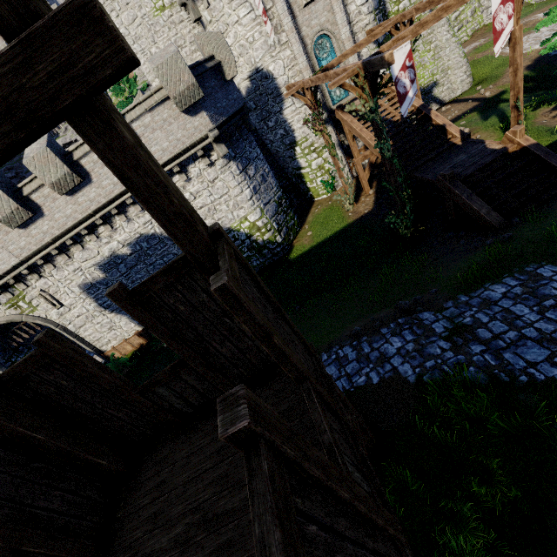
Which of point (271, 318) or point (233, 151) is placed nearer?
point (271, 318)

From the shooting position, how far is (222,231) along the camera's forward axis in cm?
255

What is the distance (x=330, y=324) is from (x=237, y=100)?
12874 mm

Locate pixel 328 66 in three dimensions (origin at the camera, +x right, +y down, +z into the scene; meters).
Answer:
(2.59, -10.95, 14.39)

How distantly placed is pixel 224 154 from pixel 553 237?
13457 millimetres

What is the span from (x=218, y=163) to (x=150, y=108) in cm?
380

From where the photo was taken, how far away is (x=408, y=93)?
9828mm

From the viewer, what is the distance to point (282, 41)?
16297mm

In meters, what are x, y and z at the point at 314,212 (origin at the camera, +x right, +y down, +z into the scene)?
(2.72, -4.94, 20.94)

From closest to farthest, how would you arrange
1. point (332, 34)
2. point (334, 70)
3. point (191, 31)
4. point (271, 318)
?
point (271, 318) < point (334, 70) < point (332, 34) < point (191, 31)

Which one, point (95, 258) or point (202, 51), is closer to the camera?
point (202, 51)

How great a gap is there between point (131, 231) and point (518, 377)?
56.1 feet

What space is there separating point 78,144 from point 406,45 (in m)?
14.0

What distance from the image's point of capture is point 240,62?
17250 mm

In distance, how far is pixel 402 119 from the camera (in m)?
14.8

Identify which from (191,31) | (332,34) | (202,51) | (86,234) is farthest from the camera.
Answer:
(191,31)

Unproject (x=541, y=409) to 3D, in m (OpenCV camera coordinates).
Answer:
(4.19, 2.09, 4.44)

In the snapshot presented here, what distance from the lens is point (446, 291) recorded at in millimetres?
7824

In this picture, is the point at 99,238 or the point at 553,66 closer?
the point at 99,238

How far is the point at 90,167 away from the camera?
43.8 ft

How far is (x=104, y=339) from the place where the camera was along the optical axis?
18750 millimetres

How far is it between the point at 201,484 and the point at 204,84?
1574 centimetres

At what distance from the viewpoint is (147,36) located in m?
17.3
